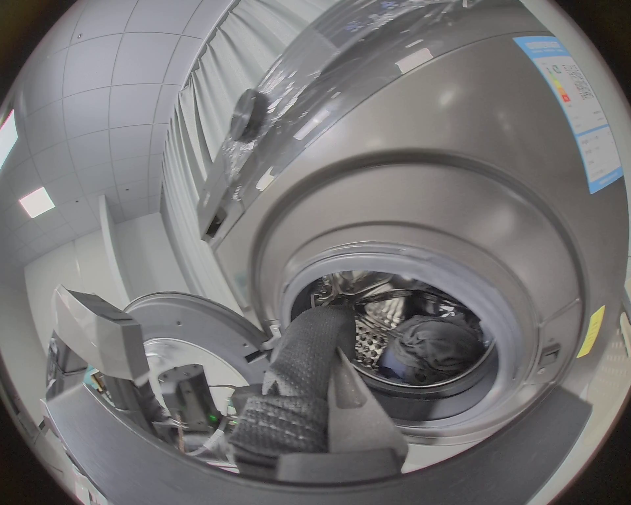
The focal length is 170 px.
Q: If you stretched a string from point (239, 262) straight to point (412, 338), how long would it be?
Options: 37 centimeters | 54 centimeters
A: 37 centimeters
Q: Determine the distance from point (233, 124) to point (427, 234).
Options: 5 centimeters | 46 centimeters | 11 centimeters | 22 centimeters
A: 22 centimeters
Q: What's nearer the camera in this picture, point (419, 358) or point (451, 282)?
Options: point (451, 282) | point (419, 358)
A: point (451, 282)
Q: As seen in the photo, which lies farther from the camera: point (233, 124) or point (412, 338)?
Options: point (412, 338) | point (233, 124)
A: point (412, 338)
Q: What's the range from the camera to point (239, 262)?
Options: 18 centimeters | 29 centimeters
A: 29 centimeters
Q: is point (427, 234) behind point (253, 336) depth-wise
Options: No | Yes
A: No
